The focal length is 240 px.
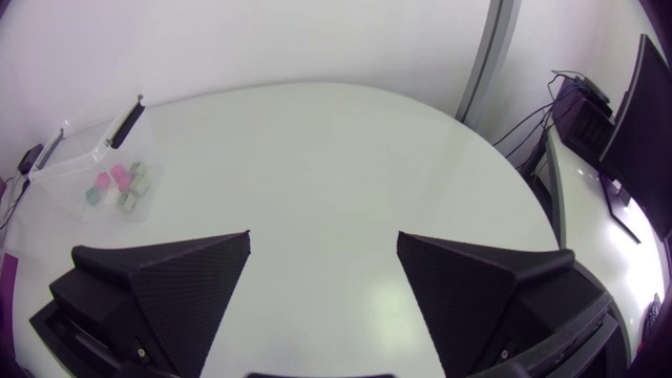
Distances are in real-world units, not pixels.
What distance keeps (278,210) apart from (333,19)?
49.9 centimetres

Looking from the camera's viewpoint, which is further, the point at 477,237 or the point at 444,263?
the point at 477,237

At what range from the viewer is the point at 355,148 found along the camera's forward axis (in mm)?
449

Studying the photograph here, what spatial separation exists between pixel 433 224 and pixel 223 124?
1.557ft

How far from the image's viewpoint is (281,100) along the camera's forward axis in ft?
1.86

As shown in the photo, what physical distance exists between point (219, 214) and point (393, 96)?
19.90 inches

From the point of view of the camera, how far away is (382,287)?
0.28 metres

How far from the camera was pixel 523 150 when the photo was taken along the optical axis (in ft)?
3.27

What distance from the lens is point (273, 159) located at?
42.7 cm

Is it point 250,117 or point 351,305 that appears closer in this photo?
point 351,305

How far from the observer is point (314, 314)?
255 mm

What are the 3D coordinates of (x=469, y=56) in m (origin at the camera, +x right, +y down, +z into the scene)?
(0.486, -0.410, 0.628)

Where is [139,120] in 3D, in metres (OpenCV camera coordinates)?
(-0.316, -0.096, 0.303)

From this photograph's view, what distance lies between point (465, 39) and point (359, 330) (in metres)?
0.82

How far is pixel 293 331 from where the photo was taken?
24.0 cm

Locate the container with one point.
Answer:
(79, 158)

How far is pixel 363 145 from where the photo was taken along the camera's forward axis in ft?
1.49

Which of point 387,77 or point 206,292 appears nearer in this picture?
point 206,292
